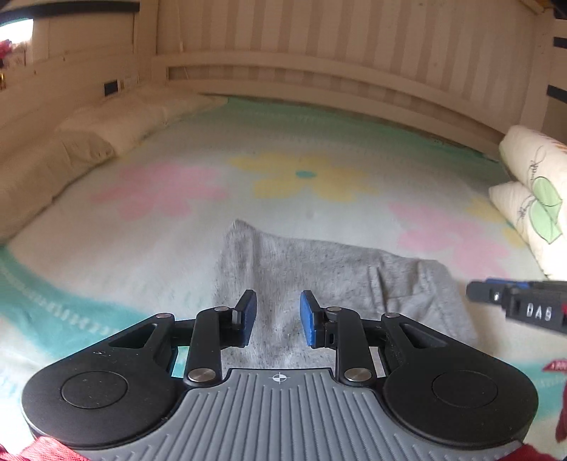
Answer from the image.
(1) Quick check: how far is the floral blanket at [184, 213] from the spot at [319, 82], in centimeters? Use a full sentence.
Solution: Taking depth into account, the floral blanket at [184, 213] and the spot at [319, 82] are 91.2 cm apart.
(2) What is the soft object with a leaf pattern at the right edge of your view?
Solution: A pillow or cushion.
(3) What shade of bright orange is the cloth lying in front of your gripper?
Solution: It's grey, not orange.
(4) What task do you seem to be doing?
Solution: You seem to be folding or picking up a piece of clothing on a bed.
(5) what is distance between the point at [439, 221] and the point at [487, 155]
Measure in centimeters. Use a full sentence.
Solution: Between the point at [439, 221] and the point at [487, 155], the distance is 92.9 cm.
